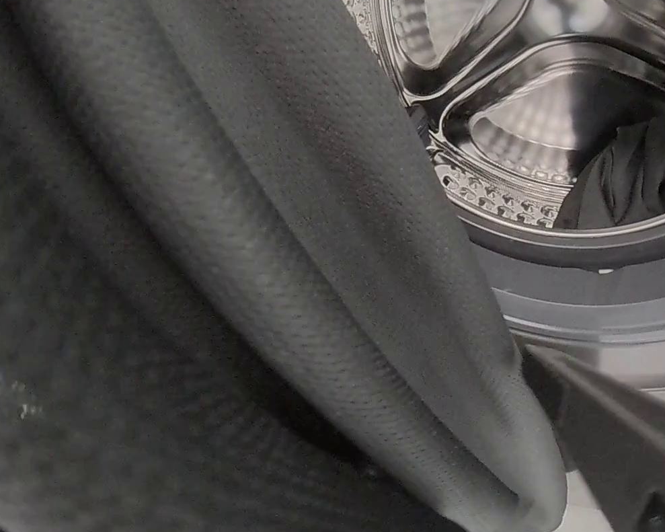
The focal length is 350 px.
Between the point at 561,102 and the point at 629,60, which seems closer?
the point at 629,60

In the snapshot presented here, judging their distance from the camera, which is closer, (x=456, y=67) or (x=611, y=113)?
(x=611, y=113)

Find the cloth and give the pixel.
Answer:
(121, 196)

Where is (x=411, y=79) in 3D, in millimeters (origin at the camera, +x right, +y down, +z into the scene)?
(110, -258, 432)

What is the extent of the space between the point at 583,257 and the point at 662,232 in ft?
0.17

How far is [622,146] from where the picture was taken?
0.23 meters

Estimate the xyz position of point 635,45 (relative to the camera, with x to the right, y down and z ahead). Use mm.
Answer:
(310, -204, 226)

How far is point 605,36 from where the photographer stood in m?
0.24

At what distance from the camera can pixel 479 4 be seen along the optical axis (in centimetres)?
30.5

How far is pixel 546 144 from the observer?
38.1cm

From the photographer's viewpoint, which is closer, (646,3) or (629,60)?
(646,3)

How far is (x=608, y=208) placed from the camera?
0.24m

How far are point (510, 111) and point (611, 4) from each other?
0.18m

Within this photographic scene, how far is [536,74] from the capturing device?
1.046 ft

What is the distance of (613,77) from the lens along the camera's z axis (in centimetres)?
26.6

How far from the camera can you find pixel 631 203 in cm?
22.7

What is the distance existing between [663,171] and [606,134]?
155mm

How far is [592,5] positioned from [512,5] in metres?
0.09
